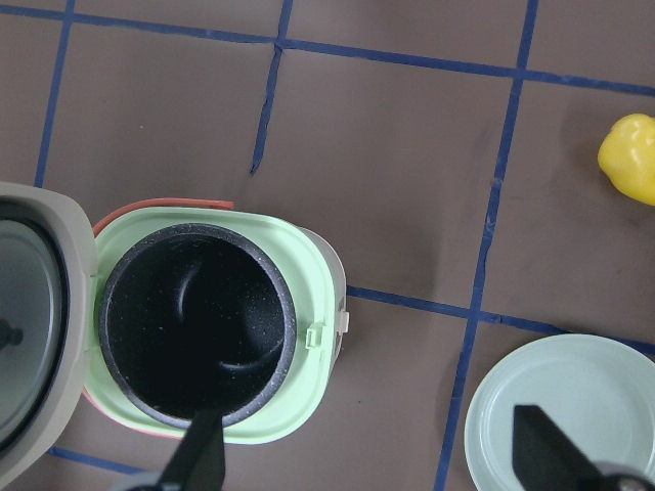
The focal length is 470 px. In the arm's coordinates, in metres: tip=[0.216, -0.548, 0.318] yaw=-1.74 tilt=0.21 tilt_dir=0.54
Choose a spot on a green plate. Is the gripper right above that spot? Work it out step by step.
Green plate: pixel (590, 383)
Going straight down, the gripper lands at: (387, 322)
Error right in the image ~ 0.190 m
Error up in the image ~ -0.058 m
Image right, in the arm's axes = (cos(yaw), sin(yaw)) = (cos(-1.74), sin(-1.74)) = (-0.168, -0.986)
Image up, in the arm's axes = (-sin(yaw), cos(yaw)) = (0.986, -0.168)
Move = error right * image right + error up * image up = 0.190 * (-0.168, -0.986) + (-0.058) * (0.986, -0.168) = (-0.089, -0.178) m
Goal = tip + move = (0.216, -0.548) + (-0.089, -0.178) = (0.127, -0.726) m
Length of the move = sqrt((-0.089)**2 + (-0.178)**2) = 0.199 m
Lined up (within 0.02 m)? 0.199 >= 0.02, so no
